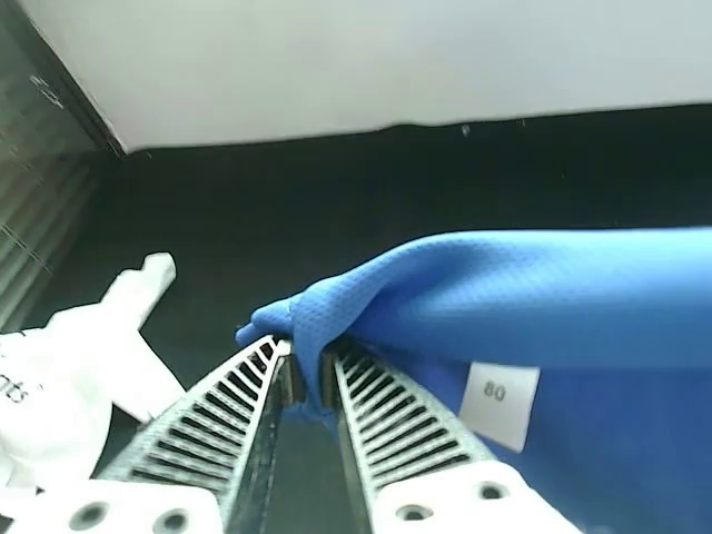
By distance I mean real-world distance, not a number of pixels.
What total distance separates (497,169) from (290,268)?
272 millimetres

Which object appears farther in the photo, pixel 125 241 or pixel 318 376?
pixel 125 241

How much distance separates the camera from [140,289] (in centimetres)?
58.5

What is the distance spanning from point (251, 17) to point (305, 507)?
51.7 centimetres

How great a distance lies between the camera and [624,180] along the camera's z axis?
546mm

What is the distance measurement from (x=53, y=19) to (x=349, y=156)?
405 mm

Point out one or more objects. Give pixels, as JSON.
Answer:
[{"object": "small white tag", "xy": [497, 396]}, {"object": "blue shirt", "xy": [533, 299]}]

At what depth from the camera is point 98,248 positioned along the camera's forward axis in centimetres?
66.9

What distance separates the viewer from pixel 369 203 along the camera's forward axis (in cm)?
61.3

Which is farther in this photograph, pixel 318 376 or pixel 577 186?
pixel 577 186

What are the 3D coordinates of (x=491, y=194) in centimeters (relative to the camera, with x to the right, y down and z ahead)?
(16.8, -7.5, 57.7)

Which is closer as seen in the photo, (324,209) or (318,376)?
(318,376)

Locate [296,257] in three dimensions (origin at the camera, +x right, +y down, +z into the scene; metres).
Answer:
(-0.054, -0.003, 0.575)

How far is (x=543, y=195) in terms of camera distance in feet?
1.829

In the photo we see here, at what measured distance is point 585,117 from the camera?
0.633m

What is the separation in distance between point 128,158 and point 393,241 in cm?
50.4

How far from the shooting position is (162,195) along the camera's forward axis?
72.5cm

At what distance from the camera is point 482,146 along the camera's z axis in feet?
2.097
